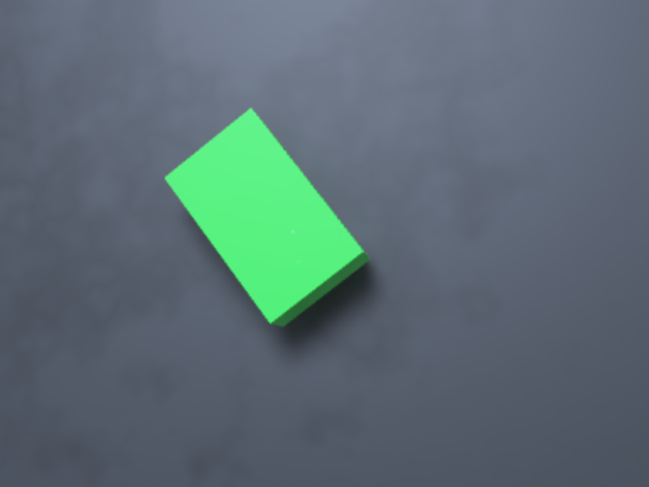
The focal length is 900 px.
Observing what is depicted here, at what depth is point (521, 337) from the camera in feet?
0.68

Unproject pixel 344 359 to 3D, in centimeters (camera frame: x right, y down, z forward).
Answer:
(0.5, 2.8, 21.3)

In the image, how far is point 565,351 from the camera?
0.674ft

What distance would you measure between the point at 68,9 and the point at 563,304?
0.15 meters

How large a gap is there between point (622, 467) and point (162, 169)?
12.9 cm

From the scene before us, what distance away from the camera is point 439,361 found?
210 mm

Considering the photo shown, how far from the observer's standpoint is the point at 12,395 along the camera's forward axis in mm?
226

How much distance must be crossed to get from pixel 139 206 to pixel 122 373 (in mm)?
43

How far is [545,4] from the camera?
218 millimetres

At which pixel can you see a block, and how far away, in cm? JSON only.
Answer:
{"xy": [267, 219], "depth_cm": 20.7}

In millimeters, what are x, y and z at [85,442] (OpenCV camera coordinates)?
(-60, 50, 221)

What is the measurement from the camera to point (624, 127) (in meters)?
0.21

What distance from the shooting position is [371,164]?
0.719 ft

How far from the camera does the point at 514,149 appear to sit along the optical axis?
214 millimetres

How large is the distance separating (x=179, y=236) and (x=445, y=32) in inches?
3.26
